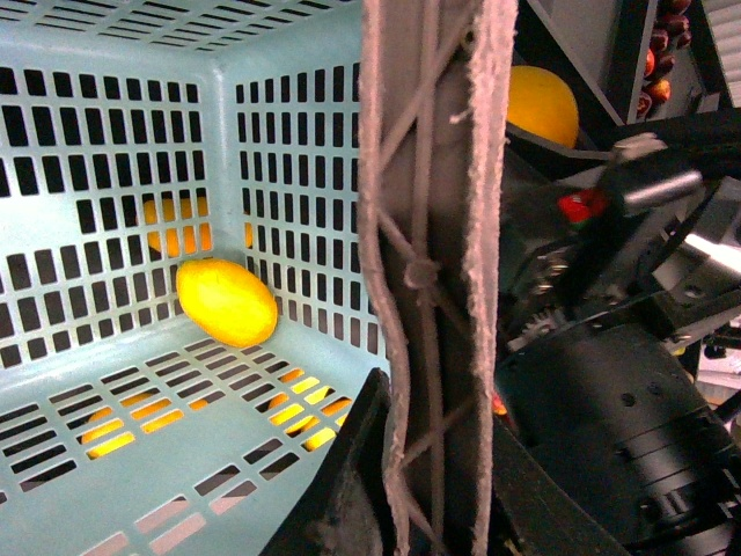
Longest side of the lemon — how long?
79 mm
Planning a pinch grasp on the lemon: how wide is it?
50 mm
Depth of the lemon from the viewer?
316 mm
